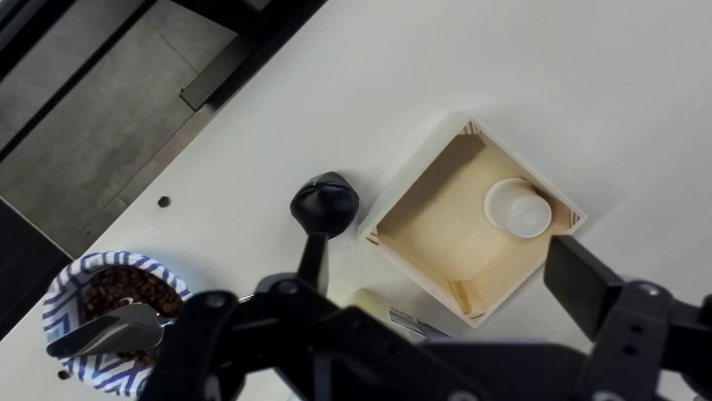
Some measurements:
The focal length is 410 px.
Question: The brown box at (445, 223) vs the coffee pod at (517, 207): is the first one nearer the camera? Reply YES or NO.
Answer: NO

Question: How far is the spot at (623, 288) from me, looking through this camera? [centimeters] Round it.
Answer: 12 centimeters

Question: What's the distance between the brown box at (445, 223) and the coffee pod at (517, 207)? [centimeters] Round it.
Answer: 8 centimeters

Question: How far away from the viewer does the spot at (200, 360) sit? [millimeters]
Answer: 87 millimeters

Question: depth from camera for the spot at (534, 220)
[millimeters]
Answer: 342 millimeters

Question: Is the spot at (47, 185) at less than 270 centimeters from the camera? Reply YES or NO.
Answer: YES

